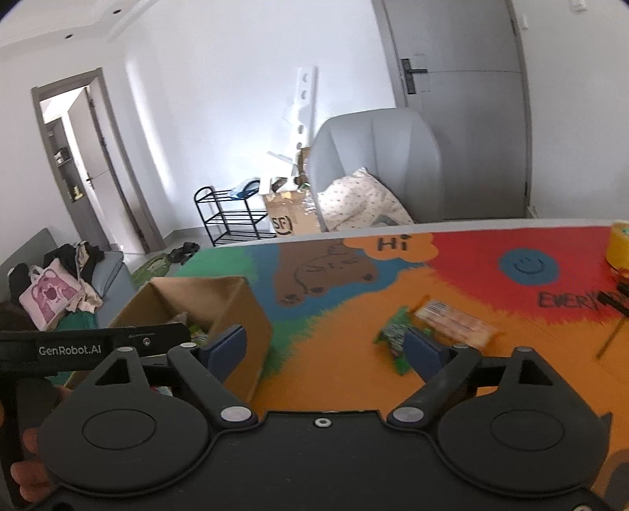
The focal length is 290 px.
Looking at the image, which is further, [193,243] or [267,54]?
[193,243]

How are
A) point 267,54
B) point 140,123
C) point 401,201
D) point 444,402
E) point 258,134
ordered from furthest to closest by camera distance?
point 140,123 → point 258,134 → point 267,54 → point 401,201 → point 444,402

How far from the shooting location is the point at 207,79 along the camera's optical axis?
1831 millimetres

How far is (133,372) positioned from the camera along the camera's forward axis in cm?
6.6

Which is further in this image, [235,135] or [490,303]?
[235,135]

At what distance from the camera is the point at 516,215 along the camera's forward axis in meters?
1.744

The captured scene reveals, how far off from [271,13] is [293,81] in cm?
55.6

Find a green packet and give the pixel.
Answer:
[394, 333]

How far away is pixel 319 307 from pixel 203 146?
7.507 feet

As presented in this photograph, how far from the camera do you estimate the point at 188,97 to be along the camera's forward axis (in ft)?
6.431

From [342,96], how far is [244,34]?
2.875ft

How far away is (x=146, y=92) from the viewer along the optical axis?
2.015 metres

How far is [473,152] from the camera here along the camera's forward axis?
1.633 metres

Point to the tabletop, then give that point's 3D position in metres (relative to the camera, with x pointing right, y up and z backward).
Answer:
(334, 385), at (0.011, -0.127, -0.279)

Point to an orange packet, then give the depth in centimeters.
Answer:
[452, 318], 28.1 centimeters

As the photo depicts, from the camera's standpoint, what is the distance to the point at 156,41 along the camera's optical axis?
1699 mm

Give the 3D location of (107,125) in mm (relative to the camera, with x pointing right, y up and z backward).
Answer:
(-2066, 1286, -2037)

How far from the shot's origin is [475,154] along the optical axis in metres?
1.636

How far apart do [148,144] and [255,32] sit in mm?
1533

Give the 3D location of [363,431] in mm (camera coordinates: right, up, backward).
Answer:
(8, -35, -52)
